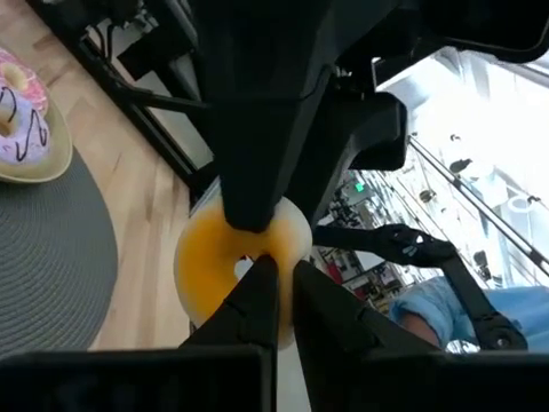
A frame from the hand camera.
In this photo, of the point at (477, 140) and the point at (208, 180), the more distant one is the point at (477, 140).
Taking depth into account, the small orange-iced donut at (212, 262) and the point at (477, 358) are 8.4cm apart.
Of the small orange-iced donut at (212, 262) and the point at (477, 358), the shallower in depth is the point at (477, 358).
Judging by eye, the point at (540, 259) is 457.3cm from the camera.
The camera is separated from the point at (96, 321) by 34.2cm.
The front-to-back separation from the point at (295, 322) back to the point at (438, 127) is 475.6cm.
As the crow flies, the point at (477, 140) to the point at (295, 322) is 533.7cm.
